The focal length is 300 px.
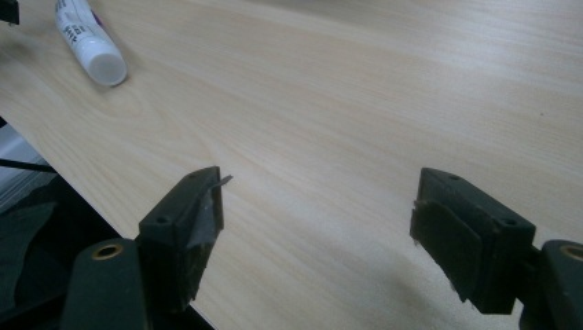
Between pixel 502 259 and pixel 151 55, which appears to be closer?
pixel 502 259

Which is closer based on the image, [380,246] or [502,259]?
[502,259]

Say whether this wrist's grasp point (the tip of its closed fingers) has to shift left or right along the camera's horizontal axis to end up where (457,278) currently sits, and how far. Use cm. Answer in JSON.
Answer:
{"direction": "right", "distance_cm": 3.5}

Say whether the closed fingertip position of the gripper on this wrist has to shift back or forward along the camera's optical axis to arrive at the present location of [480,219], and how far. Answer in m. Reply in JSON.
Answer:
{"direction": "back", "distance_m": 0.043}

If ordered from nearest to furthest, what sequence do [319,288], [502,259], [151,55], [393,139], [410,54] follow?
[502,259]
[319,288]
[393,139]
[410,54]
[151,55]

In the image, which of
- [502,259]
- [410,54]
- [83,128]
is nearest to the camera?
[502,259]

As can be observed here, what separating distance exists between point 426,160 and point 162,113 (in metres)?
0.172

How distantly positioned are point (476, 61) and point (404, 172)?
0.093 m

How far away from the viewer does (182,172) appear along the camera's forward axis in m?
0.176

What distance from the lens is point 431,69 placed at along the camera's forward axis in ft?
0.605

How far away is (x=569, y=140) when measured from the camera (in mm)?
142

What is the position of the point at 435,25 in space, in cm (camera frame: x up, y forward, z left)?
(9.7, 20.7, -10.1)

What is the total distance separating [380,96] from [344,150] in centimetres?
4.4

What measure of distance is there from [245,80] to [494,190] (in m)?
0.163

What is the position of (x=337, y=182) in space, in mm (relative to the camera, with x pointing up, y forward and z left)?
(-9, 153, -24)

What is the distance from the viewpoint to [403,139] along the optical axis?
0.526ft

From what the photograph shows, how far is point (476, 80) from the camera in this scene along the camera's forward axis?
17.3cm

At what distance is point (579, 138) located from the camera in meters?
0.142

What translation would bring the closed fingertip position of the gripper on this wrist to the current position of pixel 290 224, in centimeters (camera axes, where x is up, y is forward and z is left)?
(-2.3, 3.3, 0.9)

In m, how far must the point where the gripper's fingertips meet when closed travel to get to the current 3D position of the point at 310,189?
0.042

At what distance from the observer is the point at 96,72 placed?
8.81 inches

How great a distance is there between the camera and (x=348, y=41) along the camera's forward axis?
0.214 meters

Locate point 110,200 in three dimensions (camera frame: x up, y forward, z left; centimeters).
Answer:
(-2.1, 17.4, 10.6)

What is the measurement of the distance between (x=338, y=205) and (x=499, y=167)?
79mm

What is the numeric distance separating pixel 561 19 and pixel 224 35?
0.234 m

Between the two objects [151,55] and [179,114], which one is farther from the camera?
[151,55]

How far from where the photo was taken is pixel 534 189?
13.3 centimetres
